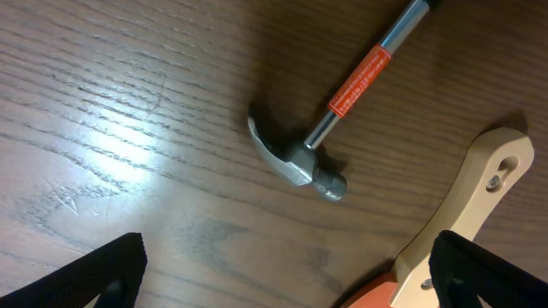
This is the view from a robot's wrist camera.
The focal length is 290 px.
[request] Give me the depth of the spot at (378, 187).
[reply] 6.6 inches
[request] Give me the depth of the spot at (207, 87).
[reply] 5.5 inches
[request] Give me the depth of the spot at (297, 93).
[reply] 5.6 inches
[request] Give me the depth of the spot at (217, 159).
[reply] 6.1 inches
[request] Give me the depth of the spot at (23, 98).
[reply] 5.3 inches
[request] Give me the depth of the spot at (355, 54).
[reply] 5.4 inches
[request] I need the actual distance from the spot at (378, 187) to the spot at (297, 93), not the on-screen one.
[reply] 3.0 inches
